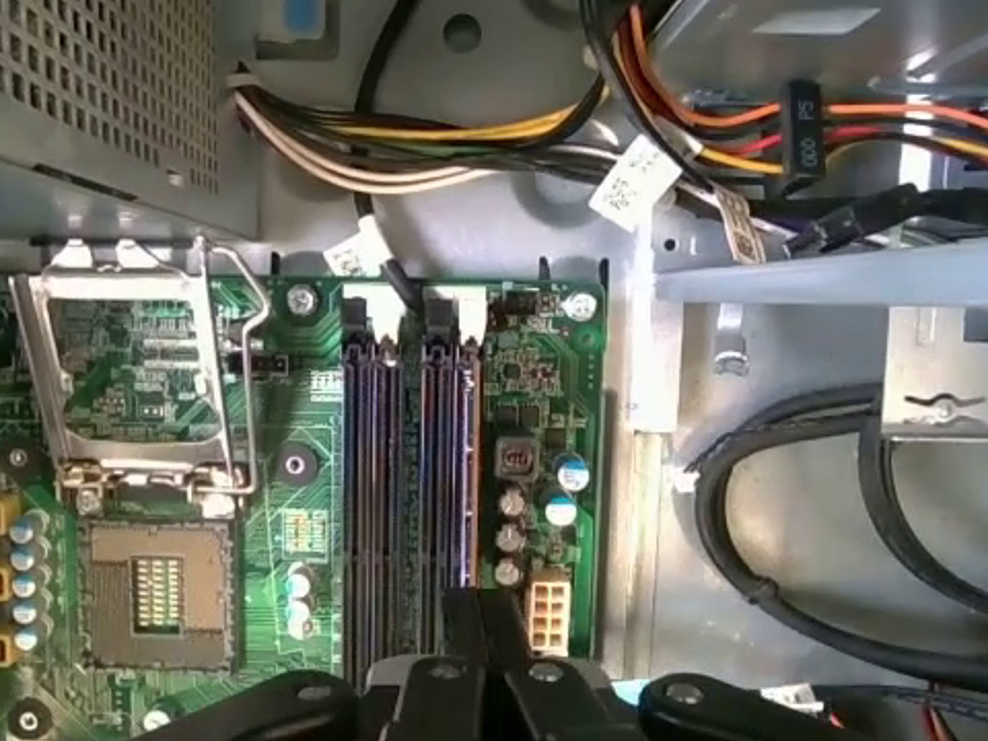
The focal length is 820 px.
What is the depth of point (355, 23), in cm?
21.1
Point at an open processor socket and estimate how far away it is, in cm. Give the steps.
Location: (163, 591)
Edges: (89, 596), (233, 596)
Size in the image = 233 − 89 = 144 px
Real size ≈ 3.9 cm
Distance = focal length × real size / size in the image = 820 × 3.9 / 144 = 22.2 cm
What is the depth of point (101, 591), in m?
0.217
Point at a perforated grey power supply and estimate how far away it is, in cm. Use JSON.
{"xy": [52, 33], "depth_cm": 9.9}
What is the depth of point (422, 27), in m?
0.211
